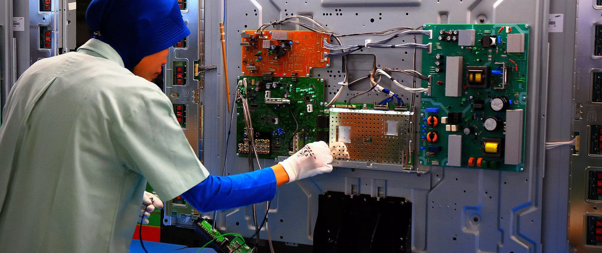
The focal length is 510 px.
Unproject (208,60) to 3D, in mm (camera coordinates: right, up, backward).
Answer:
(-803, 570, -4469)

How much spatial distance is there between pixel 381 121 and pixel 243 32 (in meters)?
1.34

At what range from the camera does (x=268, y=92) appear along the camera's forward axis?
4.23m

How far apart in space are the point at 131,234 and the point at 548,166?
9.70 feet

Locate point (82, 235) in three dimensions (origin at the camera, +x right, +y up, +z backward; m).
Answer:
(-0.85, -0.42, -1.99)

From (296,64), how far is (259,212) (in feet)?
4.41

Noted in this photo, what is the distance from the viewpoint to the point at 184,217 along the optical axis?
467cm

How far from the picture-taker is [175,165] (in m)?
2.08

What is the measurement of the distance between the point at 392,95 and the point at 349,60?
1.48ft

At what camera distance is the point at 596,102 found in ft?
11.7

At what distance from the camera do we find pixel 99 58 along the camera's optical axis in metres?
2.10

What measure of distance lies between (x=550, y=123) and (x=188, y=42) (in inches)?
117

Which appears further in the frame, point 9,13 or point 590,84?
point 9,13

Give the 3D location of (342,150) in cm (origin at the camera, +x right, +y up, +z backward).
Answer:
(32, -19, -405)

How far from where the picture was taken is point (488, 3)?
371 centimetres

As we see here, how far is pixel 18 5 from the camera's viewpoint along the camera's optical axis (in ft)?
16.1

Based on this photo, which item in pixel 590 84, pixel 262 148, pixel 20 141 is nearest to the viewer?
pixel 20 141

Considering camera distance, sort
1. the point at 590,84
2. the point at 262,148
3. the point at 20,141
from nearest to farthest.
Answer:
the point at 20,141, the point at 590,84, the point at 262,148

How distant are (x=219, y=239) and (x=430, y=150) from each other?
6.35 feet

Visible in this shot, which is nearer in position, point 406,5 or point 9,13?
point 406,5

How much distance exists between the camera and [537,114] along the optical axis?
368 cm

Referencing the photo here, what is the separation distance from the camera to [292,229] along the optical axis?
441 cm
